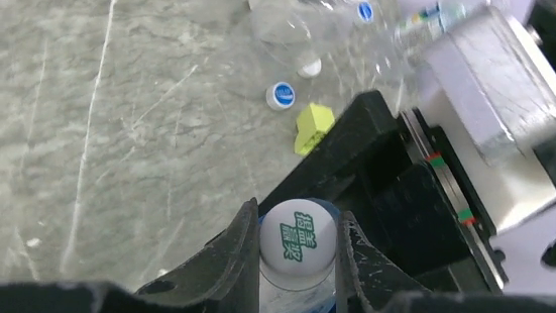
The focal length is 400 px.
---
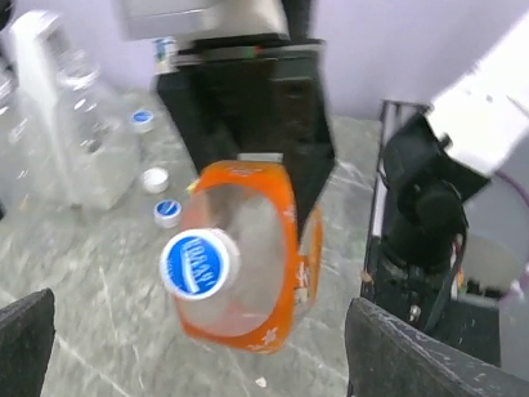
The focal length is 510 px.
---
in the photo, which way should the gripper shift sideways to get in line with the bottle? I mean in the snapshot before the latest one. right
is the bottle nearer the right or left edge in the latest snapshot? left
